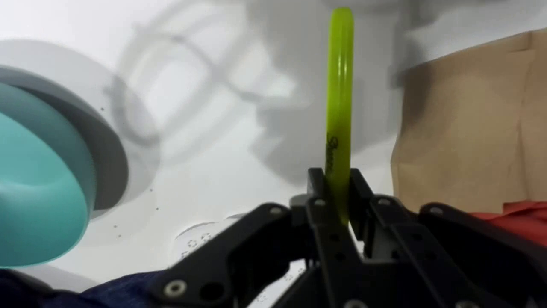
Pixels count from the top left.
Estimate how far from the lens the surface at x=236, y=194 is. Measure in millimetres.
About 340mm from the camera.

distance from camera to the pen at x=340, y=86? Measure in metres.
Its depth is about 0.14m.

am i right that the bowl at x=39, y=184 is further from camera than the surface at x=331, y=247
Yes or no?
Yes.

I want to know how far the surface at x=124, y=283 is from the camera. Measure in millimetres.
I'd say 395mm.

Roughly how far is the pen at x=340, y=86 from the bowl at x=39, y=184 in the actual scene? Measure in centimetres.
About 31cm.

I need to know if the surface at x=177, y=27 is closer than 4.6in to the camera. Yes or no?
No.

